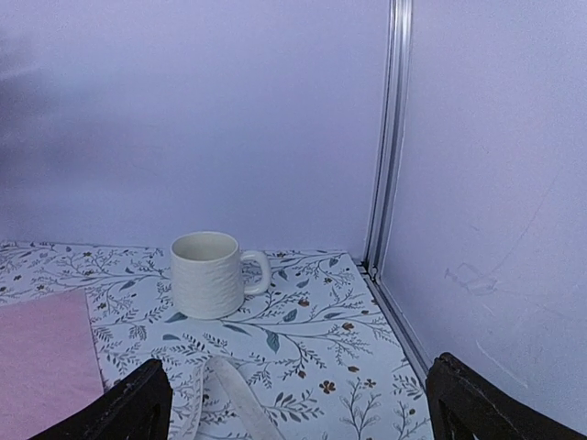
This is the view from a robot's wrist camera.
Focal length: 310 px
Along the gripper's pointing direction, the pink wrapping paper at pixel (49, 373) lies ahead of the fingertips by 0.08 m.
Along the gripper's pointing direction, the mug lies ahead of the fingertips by 0.23 m.
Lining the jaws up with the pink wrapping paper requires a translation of 0.27 m to the left and 0.17 m down.
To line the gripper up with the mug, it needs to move 0.10 m to the left.
